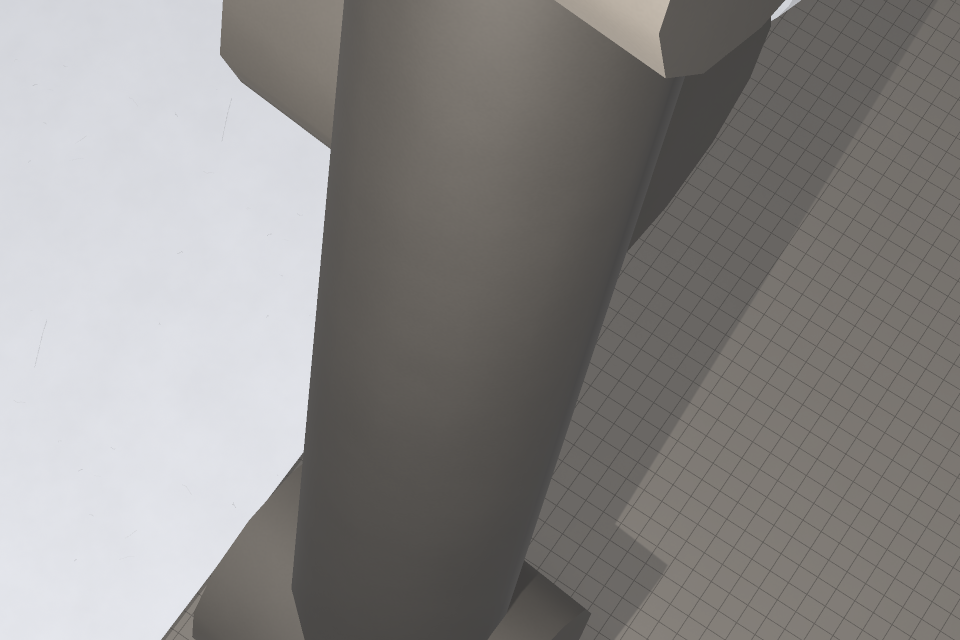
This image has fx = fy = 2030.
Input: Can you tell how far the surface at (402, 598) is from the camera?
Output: The z-distance from the camera to the surface at (402, 598) is 57.0 centimetres.
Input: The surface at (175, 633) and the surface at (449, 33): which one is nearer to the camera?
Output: Between the surface at (449, 33) and the surface at (175, 633), the nearer to the camera turns out to be the surface at (449, 33).
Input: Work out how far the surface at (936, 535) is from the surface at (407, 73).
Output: From the surface at (936, 535) to the surface at (407, 73) it is 53.8 centimetres.
